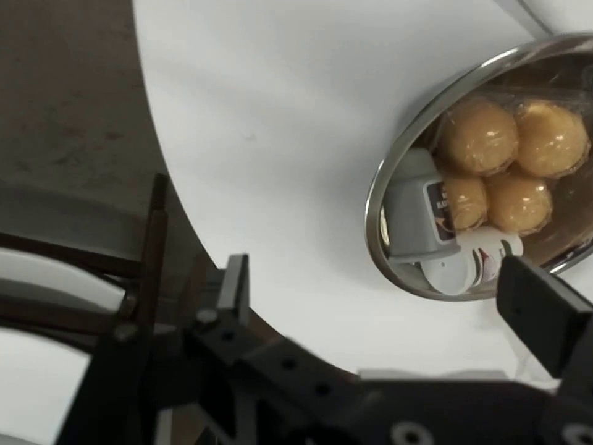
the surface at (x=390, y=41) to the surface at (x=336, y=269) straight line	8.3 inches
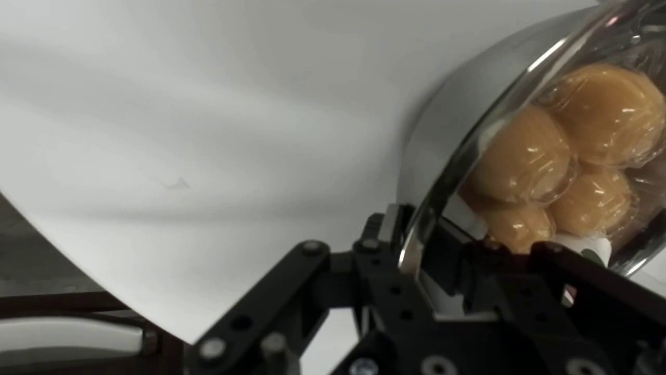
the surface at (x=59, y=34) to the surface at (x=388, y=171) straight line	6.5 inches
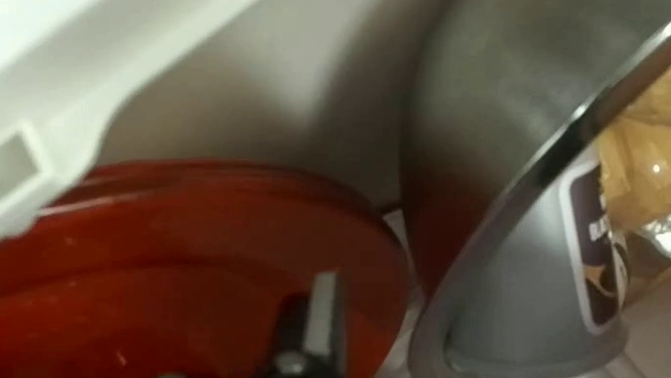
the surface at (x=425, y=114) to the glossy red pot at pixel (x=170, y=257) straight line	2.9 inches
